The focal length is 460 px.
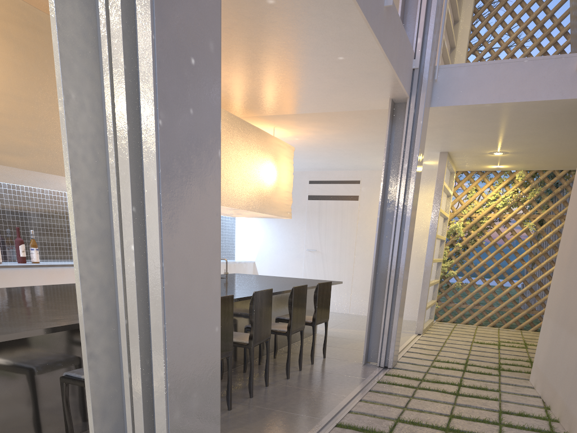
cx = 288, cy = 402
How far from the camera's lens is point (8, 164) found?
1.28 meters

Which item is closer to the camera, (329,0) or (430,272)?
(329,0)

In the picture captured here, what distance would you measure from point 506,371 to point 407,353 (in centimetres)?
57

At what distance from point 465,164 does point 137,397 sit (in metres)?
3.66

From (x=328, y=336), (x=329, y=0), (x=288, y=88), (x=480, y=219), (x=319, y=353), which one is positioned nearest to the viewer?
(x=329, y=0)

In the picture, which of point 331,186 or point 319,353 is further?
point 331,186

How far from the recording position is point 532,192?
365 cm

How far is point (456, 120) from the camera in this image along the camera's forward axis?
93.2 inches

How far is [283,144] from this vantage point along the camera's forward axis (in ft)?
9.03

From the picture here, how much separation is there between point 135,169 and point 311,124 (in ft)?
7.79

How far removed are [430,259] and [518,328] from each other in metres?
1.23

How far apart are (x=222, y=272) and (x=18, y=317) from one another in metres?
3.07

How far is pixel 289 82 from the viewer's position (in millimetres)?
1932

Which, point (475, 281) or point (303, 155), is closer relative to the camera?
point (303, 155)

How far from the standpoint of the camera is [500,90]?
205 centimetres

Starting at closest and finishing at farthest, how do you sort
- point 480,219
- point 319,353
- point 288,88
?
point 288,88, point 319,353, point 480,219

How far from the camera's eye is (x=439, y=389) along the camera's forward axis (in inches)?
82.2

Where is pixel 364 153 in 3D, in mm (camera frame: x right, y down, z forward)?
(537, -1767, 3288)

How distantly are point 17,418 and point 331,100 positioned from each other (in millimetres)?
1940

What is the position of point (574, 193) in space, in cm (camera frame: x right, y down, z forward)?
(123, -90, 200)

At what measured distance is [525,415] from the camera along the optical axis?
1.82 meters

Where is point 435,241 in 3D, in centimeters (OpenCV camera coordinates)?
(105, -115, 329)

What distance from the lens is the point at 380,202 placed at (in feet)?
7.26
